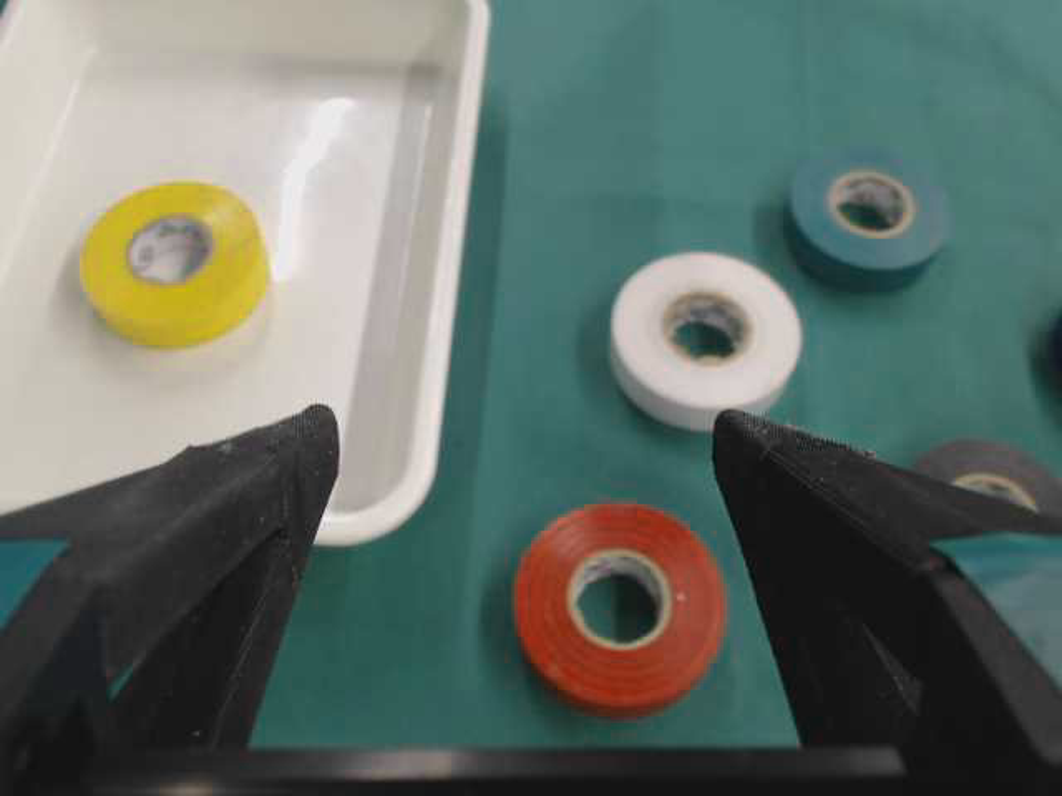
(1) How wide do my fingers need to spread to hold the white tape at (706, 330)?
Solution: About 7.5cm
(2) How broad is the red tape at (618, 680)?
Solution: About 7.2cm
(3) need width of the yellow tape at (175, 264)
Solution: About 7.3cm
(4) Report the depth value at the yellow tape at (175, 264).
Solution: About 45.1cm
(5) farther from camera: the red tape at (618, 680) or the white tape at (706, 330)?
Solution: The white tape
